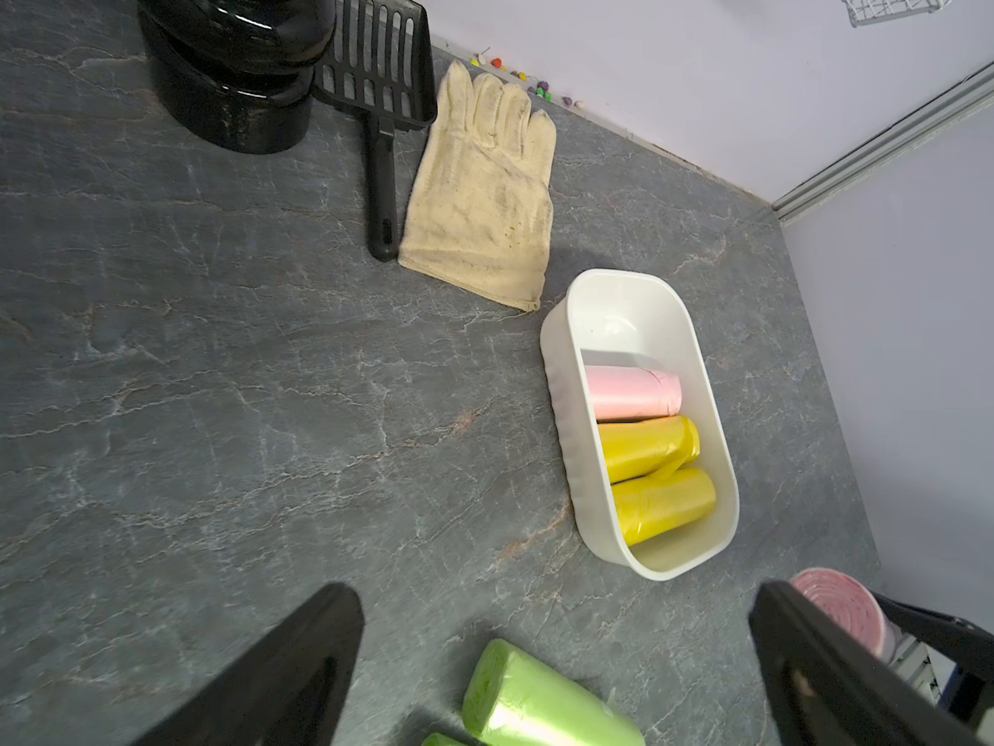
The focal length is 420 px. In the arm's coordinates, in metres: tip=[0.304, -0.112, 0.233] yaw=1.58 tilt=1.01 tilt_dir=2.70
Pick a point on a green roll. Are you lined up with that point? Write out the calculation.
Green roll: pixel (525, 705)
Spot straight below the gripper: (351, 576)
Error right in the image ≈ 0.104 m
Error up in the image ≈ -0.070 m
Image right, in the arm's axes = (cos(yaw), sin(yaw)) = (cos(1.58), sin(1.58)) = (-0.009, 1.000)
Image up, in the arm's axes = (-sin(yaw), cos(yaw)) = (-1.000, -0.009)
Move = error right × image right + error up × image up = 0.104 × (-0.009, 1.000) + (-0.070) × (-1.000, -0.009) = (0.069, 0.105) m
New position = tip + move = (0.304, -0.112) + (0.069, 0.105) = (0.373, -0.007) m
Length of the move = √(0.069² + 0.105²) = 0.126 m
Lined up (within 0.02 m)? 0.126 ≥ 0.02, so no
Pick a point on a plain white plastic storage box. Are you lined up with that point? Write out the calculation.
Plain white plastic storage box: pixel (620, 319)
Spot straight below the gripper: (351, 576)
Error right in the image ≈ 0.233 m
Error up in the image ≈ 0.235 m
Image right, in the arm's axes = (cos(yaw), sin(yaw)) = (cos(1.58), sin(1.58)) = (-0.009, 1.000)
Image up, in the arm's axes = (-sin(yaw), cos(yaw)) = (-1.000, -0.009)
Move = error right × image right + error up × image up = 0.233 × (-0.009, 1.000) + 0.235 × (-1.000, -0.009) = (-0.237, 0.231) m
New position = tip + move = (0.304, -0.112) + (-0.237, 0.231) = (0.067, 0.119) m
Length of the move = √((-0.237)² + 0.231²) = 0.331 m
Lined up (within 0.02 m)? 0.331 ≥ 0.02, so no
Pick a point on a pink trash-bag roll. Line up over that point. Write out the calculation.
Pink trash-bag roll: pixel (628, 392)
Spot straight below the gripper: (351, 576)
Error right in the image ≈ 0.199 m
Error up in the image ≈ 0.137 m
Image right, in the arm's axes = (cos(yaw), sin(yaw)) = (cos(1.58), sin(1.58)) = (-0.009, 1.000)
Image up, in the arm's axes = (-sin(yaw), cos(yaw)) = (-1.000, -0.009)
Move = error right × image right + error up × image up = 0.199 × (-0.009, 1.000) + 0.137 × (-1.000, -0.009) = (-0.139, 0.198) m
New position = tip + move = (0.304, -0.112) + (-0.139, 0.198) = (0.165, 0.086) m
Length of the move = √((-0.139)² + 0.198²) = 0.242 m
Lined up to begin with (within 0.02 m)? 0.242 ≥ 0.02, so no
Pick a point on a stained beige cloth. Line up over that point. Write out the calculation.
Stained beige cloth: pixel (479, 211)
Spot straight below the gripper: (351, 576)
Error right in the image ≈ 0.060 m
Error up in the image ≈ 0.288 m
Image right, in the arm's axes = (cos(yaw), sin(yaw)) = (cos(1.58), sin(1.58)) = (-0.009, 1.000)
Image up, in the arm's axes = (-sin(yaw), cos(yaw)) = (-1.000, -0.009)
Move = error right × image right + error up × image up = 0.060 × (-0.009, 1.000) + 0.288 × (-1.000, -0.009) = (-0.289, 0.057) m
New position = tip + move = (0.304, -0.112) + (-0.289, 0.057) = (0.015, -0.055) m
Length of the move = √((-0.289)² + 0.057²) = 0.295 m
Lined up to begin with (within 0.02 m)? 0.295 ≥ 0.02, so no
